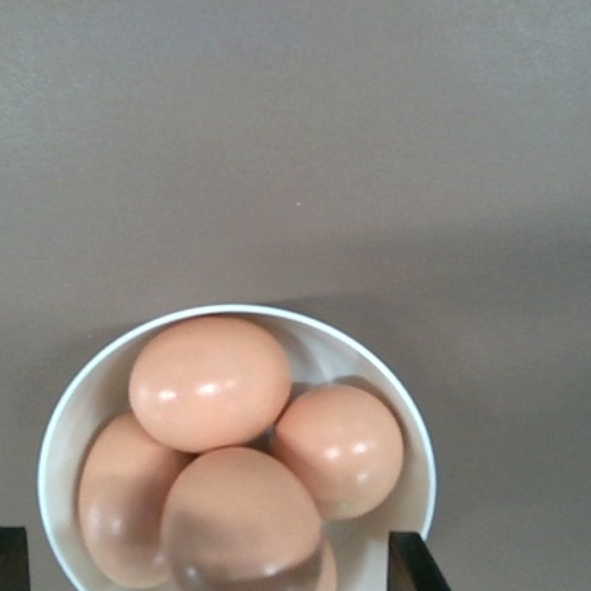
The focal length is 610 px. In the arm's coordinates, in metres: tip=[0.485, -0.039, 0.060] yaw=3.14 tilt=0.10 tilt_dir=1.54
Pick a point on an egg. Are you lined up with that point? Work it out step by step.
Egg: pixel (239, 536)
Going straight down, the gripper lands at: (213, 544)
Error right in the picture ≈ 0.008 m
Error up in the picture ≈ 0.007 m
Picture right, in the arm's axes = (cos(yaw), sin(yaw)) = (cos(3.14), sin(3.14)) = (-1.000, 0.002)
Picture up, in the arm's axes = (-sin(yaw), cos(yaw)) = (-0.002, -1.000)
Move = error right × picture right + error up × picture up = 0.008 × (-1.000, 0.002) + 0.007 × (-0.002, -1.000) = (-0.008, -0.007) m
Target = tip + move = (0.485, -0.039) + (-0.008, -0.007) = (0.477, -0.046) m
Distance to move = √((-0.008)² + (-0.007)²) = 0.011 m
Lined up (within 0.02 m)? 0.011 < 0.02, so yes
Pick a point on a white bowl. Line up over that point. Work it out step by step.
White bowl: pixel (70, 460)
Going straight down, the gripper lands at: (213, 544)
Error right in the picture ≈ -0.047 m
Error up in the picture ≈ 0.010 m
Picture right, in the arm's axes = (cos(yaw), sin(yaw)) = (cos(3.14), sin(3.14)) = (-1.000, 0.002)
Picture up, in the arm's axes = (-sin(yaw), cos(yaw)) = (-0.002, -1.000)
Move = error right × picture right + error up × picture up = -0.047 × (-1.000, 0.002) + 0.010 × (-0.002, -1.000) = (0.047, -0.010) m
Target = tip + move = (0.485, -0.039) + (0.047, -0.010) = (0.532, -0.049) m
Distance to move = √(0.047² + (-0.010)²) = 0.048 m
Already lined up (within 0.02 m)? 0.048 ≥ 0.02, so no
